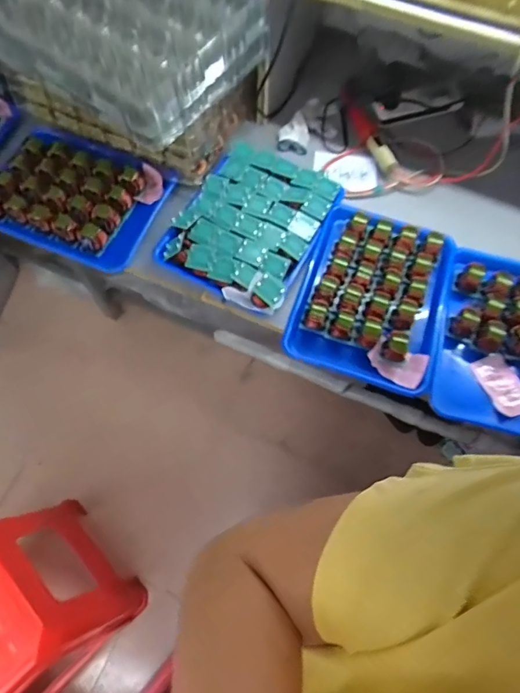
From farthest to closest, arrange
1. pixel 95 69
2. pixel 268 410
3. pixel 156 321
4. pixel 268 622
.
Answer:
pixel 156 321, pixel 268 410, pixel 95 69, pixel 268 622

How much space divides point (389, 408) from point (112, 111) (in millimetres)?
1029

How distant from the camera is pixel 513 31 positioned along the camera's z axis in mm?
763

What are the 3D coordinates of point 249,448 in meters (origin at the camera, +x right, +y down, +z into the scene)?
(-0.035, 0.351, 1.466)

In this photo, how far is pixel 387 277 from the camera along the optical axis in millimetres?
780

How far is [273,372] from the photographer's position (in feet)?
4.57

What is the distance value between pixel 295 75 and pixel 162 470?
130.1 centimetres

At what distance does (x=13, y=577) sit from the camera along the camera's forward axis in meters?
0.81

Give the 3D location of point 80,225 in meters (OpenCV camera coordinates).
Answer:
(-0.337, -0.227, 0.800)

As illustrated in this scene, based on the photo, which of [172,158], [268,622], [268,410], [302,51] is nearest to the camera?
[268,622]

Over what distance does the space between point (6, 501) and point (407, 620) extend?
155.2 cm

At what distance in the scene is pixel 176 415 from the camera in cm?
154.5

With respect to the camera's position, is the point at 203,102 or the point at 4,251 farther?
the point at 4,251

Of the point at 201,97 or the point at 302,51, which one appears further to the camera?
the point at 302,51

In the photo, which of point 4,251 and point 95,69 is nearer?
point 95,69

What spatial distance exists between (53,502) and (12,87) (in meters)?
1.25

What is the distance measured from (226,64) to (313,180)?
250 mm

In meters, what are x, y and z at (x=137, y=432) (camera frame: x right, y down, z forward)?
(-0.457, 0.321, 1.583)

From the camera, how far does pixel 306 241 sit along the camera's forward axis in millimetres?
781

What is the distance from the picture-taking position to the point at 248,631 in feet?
0.66

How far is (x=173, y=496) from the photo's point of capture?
4.959ft

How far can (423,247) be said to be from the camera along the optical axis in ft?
2.67

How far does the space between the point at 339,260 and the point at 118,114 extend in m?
0.44
